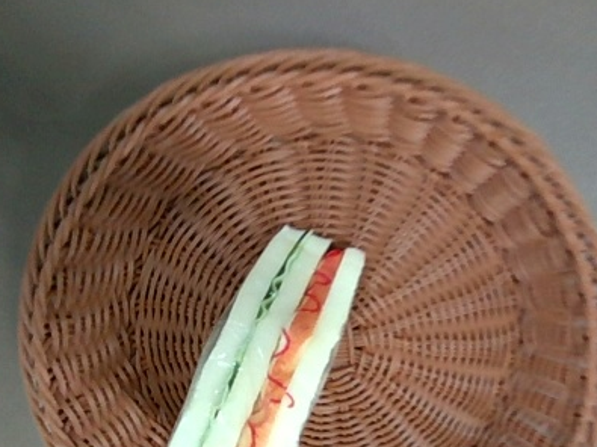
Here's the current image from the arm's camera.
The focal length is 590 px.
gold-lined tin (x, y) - No gold-lined tin in this image
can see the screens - No
